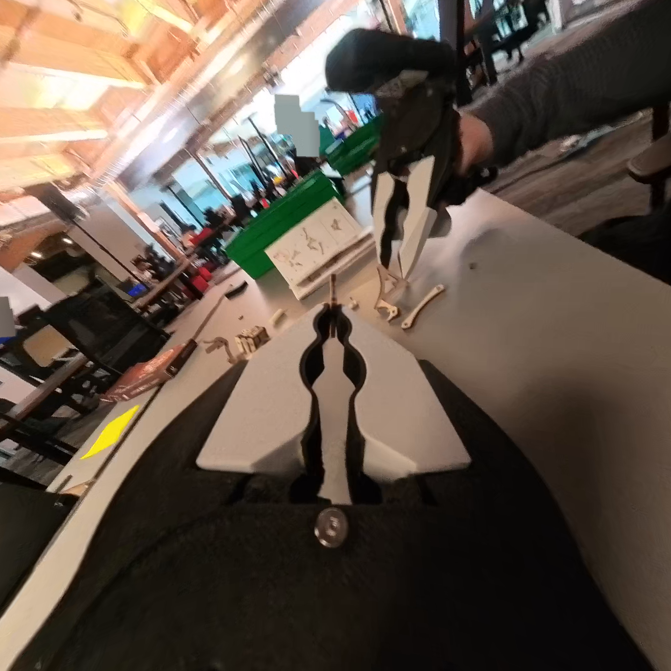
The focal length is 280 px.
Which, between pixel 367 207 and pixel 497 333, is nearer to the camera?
pixel 497 333

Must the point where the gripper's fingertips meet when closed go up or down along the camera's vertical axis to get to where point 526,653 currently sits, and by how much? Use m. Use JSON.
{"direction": "down", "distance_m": 0.058}

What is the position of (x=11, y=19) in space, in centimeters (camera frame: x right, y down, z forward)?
(-322.5, -314.5, 280.4)

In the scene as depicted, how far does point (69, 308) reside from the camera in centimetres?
171.4

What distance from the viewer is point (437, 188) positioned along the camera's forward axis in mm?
236

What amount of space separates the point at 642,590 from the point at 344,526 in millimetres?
111

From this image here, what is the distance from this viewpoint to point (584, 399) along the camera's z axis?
134mm

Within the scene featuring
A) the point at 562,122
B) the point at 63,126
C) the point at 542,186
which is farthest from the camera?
the point at 63,126

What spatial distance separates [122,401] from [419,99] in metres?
0.684

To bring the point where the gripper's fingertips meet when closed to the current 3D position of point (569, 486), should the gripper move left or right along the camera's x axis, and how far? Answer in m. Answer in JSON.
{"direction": "right", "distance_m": 0.095}

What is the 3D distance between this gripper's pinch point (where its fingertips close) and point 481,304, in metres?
0.129

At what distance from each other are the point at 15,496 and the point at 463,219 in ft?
2.268

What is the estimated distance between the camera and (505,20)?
11.719ft

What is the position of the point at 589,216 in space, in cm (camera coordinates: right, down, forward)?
(111.1, -52.0, 123.1)

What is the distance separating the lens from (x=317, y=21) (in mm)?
4755

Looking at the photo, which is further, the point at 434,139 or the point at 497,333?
the point at 434,139

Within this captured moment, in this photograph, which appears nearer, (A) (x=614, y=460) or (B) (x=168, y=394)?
(A) (x=614, y=460)

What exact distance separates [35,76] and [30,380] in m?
3.857

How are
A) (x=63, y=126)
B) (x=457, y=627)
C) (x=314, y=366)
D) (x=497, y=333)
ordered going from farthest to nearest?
(x=63, y=126) > (x=497, y=333) > (x=314, y=366) > (x=457, y=627)

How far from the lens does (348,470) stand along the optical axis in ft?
0.576

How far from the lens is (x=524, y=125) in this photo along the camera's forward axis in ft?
0.851

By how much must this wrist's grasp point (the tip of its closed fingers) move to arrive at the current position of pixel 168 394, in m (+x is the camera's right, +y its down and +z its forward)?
(-0.270, 0.110, 0.303)

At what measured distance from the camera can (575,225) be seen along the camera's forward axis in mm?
1242

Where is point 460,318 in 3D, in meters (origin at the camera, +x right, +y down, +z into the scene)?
(0.097, -0.013, 0.219)

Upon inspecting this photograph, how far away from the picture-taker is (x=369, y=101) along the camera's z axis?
379.0 cm

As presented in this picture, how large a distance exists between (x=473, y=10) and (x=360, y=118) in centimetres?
167.6

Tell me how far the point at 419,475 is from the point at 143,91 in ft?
23.576
